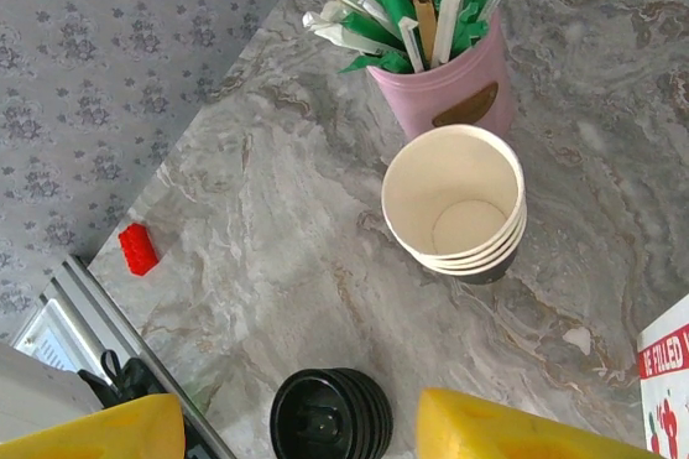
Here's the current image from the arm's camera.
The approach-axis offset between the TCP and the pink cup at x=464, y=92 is 0.31 metres.
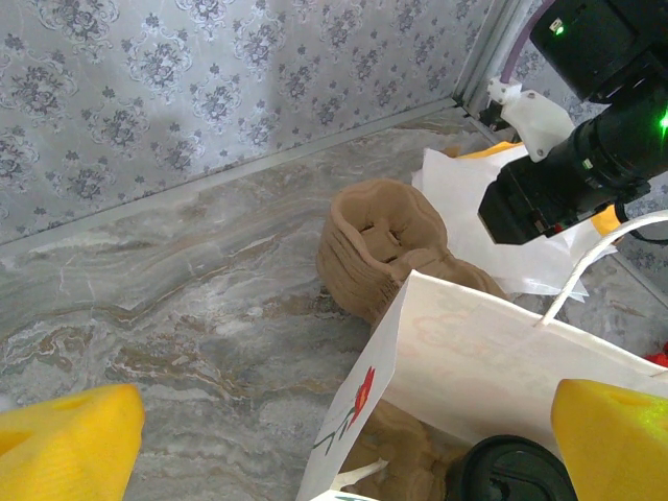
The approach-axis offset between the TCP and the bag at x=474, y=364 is 0.14 metres.
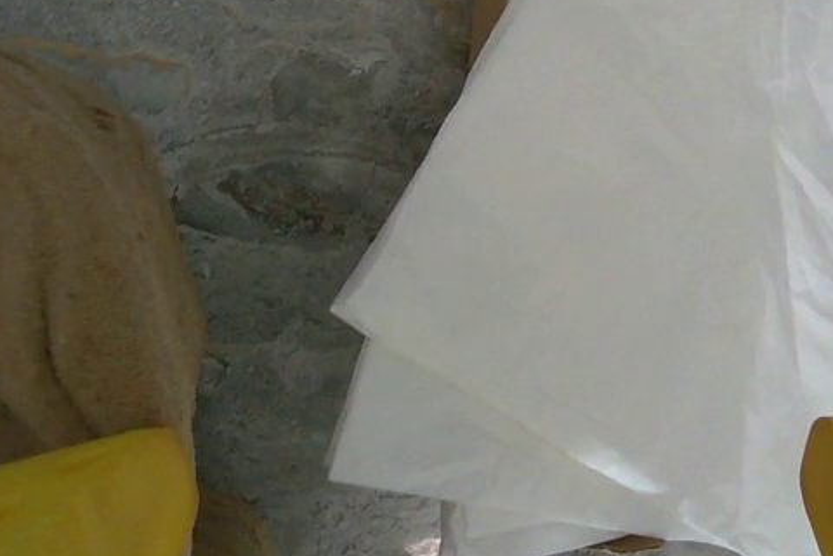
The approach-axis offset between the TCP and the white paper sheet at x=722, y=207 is 0.12 metres.
